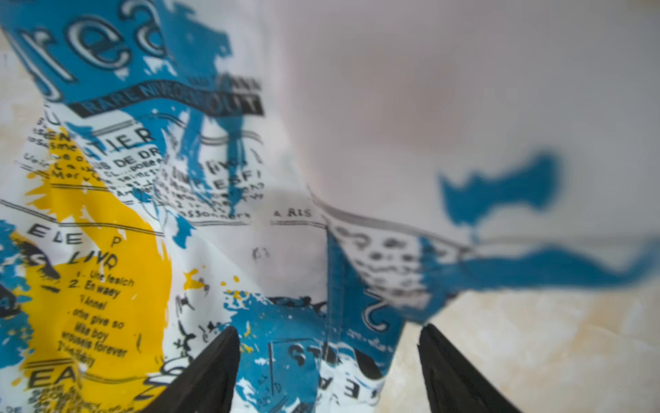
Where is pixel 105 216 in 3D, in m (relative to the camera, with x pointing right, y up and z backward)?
(-0.122, -0.006, -0.126)

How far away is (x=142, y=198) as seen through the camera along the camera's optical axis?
0.386ft

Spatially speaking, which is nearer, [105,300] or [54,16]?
[54,16]

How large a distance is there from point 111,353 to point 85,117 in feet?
0.386

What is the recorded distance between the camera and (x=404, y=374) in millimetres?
143

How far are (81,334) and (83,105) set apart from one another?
120 mm

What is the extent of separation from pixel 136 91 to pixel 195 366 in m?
0.087

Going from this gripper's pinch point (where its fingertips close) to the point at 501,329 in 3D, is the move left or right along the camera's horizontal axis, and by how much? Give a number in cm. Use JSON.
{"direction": "right", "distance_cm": 11.3}

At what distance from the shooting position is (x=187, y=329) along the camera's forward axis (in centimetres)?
12.4

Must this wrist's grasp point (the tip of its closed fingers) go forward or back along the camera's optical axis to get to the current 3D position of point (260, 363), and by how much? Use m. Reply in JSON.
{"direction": "forward", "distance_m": 0.026}

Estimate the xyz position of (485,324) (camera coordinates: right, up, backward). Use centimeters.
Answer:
(10.1, -7.1, -14.7)

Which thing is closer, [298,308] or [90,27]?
[90,27]

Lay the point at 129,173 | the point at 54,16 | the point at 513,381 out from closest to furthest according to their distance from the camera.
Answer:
the point at 54,16 → the point at 129,173 → the point at 513,381

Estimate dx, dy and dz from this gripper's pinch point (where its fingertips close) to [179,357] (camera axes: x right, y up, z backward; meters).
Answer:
(-0.080, -0.028, -0.032)

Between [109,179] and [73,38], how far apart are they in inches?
2.37

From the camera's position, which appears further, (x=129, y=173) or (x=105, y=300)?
(x=105, y=300)

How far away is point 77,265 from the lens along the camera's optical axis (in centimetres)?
12.6

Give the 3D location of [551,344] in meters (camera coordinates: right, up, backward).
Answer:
(0.146, -0.085, -0.150)

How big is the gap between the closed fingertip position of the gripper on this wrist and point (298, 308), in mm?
27

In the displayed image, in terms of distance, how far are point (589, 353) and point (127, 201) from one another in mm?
295

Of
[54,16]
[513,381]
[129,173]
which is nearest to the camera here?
[54,16]

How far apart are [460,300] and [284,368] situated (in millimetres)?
112

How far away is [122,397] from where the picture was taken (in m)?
0.125

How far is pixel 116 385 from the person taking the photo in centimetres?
12.5

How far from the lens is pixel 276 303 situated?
0.119 m

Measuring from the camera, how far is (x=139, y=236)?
5.06 inches

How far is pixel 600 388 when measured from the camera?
0.499 feet
